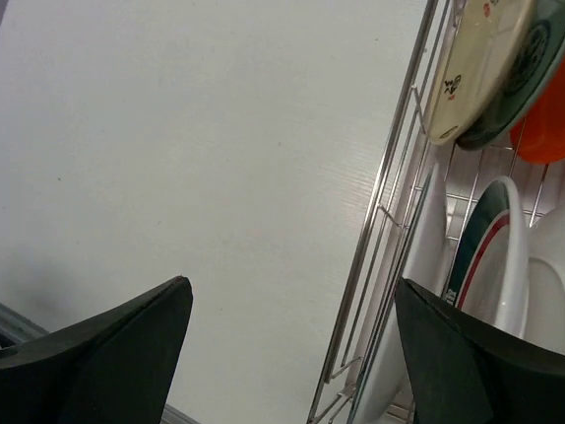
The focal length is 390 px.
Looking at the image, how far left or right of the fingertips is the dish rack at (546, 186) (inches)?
8.7 inches right

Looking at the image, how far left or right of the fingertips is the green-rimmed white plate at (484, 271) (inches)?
5.5 inches right

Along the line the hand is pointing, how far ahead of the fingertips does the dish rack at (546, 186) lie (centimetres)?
18.0 centimetres

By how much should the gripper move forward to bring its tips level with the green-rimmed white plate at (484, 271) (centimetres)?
8.6 centimetres

